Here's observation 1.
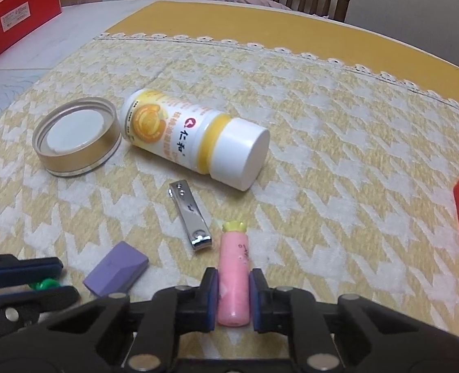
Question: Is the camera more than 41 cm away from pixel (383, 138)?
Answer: No

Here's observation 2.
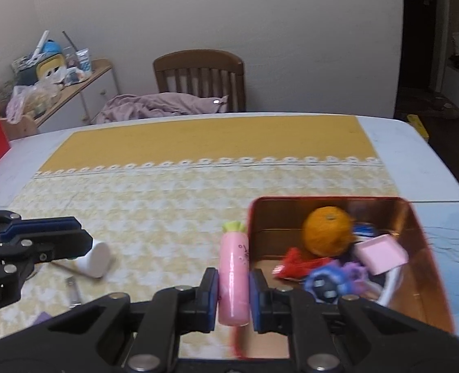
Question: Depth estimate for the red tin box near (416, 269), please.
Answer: About 26.7 cm

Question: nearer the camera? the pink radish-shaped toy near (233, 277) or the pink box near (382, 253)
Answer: The pink radish-shaped toy

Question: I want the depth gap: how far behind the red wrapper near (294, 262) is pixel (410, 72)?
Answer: About 216.9 cm

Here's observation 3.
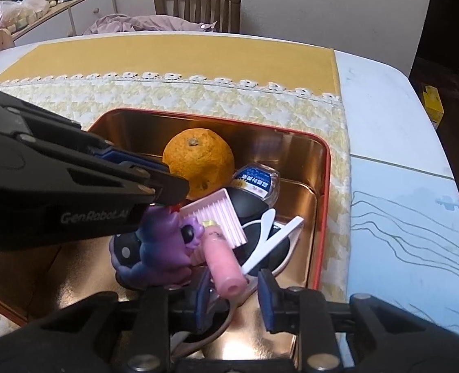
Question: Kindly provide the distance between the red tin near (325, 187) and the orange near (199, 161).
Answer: About 8.4 cm

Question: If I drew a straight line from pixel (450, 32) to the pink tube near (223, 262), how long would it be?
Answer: About 303.1 cm

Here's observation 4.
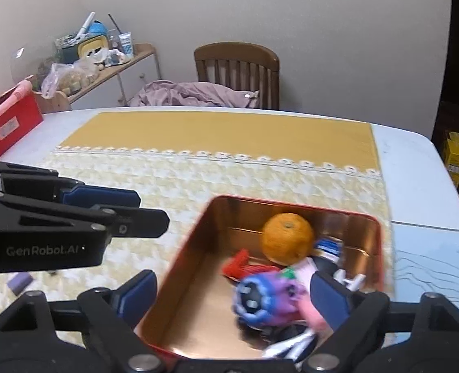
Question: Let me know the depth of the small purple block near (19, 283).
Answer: About 31.8 cm

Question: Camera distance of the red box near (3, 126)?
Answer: About 68.9 cm

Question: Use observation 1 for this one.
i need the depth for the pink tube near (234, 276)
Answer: About 13.8 cm

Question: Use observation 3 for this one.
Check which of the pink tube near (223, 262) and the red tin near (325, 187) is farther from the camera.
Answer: The red tin

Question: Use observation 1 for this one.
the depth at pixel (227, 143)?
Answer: About 18.5 cm

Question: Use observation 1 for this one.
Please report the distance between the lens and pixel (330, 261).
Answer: About 17.9 cm

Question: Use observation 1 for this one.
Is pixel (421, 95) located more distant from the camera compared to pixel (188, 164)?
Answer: Yes

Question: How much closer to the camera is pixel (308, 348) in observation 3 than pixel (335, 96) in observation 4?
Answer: 115.4 cm

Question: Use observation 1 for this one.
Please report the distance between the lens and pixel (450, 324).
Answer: About 14.6 cm

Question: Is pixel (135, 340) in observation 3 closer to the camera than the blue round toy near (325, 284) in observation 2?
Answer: Yes

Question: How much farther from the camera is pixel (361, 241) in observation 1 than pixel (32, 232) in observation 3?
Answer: 11.5 cm

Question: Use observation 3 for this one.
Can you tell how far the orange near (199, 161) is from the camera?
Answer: About 20.4 cm

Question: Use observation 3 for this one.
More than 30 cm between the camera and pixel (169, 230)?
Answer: No

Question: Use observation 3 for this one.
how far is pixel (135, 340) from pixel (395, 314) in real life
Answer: About 7.1 cm

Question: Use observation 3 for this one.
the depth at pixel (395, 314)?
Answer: About 7.2 cm

